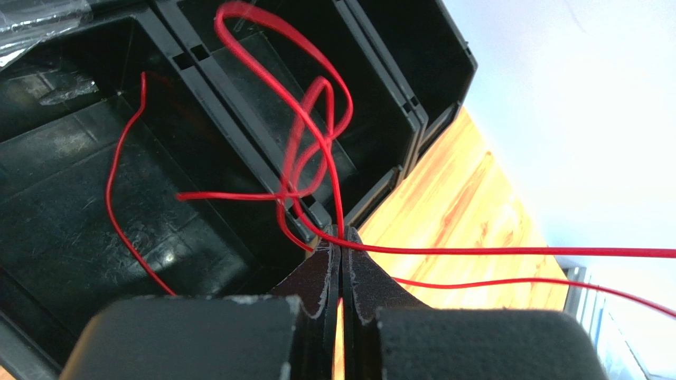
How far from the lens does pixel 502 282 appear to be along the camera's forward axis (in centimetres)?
40.8

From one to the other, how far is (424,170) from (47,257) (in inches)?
12.33

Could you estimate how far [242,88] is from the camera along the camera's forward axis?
0.26 m

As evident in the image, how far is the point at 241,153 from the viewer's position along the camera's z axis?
0.17 metres

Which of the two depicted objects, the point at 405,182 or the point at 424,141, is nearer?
the point at 424,141

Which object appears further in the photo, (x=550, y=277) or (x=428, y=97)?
(x=550, y=277)

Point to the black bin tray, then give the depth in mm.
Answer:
(79, 206), 184 mm

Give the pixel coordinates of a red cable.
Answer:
[318, 103]

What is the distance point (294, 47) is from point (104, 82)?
0.441 ft

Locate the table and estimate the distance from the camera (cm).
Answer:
(444,206), 37.6 cm

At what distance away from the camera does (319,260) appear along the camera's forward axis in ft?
0.34

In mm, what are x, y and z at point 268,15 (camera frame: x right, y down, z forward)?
(-56, -133, 256)

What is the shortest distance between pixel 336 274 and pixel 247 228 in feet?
0.43

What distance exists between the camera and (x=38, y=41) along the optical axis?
12.4cm

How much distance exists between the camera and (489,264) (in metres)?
0.40

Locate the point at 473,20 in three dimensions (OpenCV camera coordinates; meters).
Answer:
(0.167, -0.221, 0.436)

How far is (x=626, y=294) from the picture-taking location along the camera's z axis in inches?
21.78

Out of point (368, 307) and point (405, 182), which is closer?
point (368, 307)

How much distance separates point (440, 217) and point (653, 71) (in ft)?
0.92

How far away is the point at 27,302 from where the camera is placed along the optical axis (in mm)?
162
